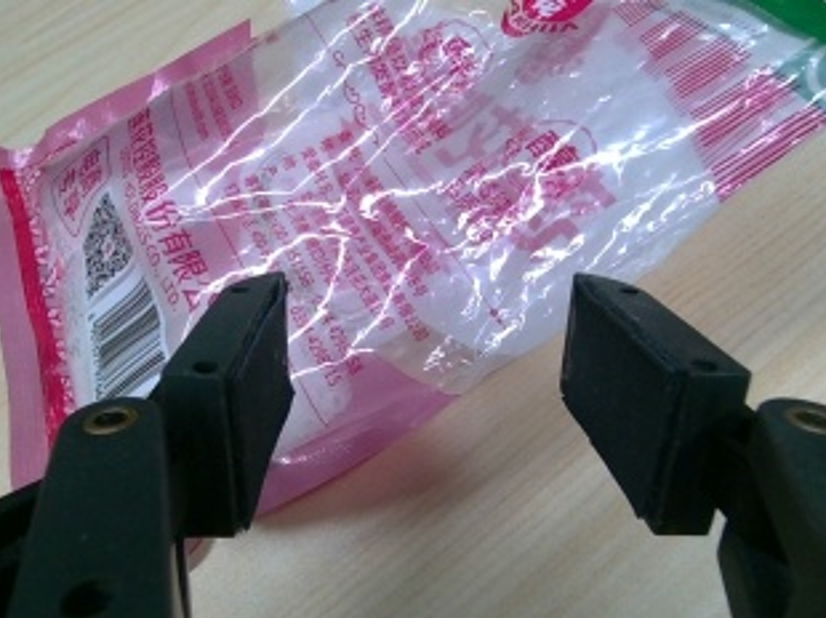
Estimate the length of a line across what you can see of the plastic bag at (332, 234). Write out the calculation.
True size ≈ 21.0 cm
Endpoints: (8, 376), (797, 32)
Size in pixels = sqrt((797 - 8)^2 + (376 - 32)^2) = 861 px
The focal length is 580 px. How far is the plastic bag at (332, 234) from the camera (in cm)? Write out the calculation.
Depth = focal length * true size / size in pixels = 580 * 21.0 / 861 = 14.1 cm
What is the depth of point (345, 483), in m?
0.142
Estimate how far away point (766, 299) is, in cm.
14.6
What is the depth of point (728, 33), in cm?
12.9
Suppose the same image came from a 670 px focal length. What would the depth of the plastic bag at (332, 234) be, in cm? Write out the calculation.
Depth = focal length * true size / size in pixels = 670 * 21.0 / 861 = 16.3 cm
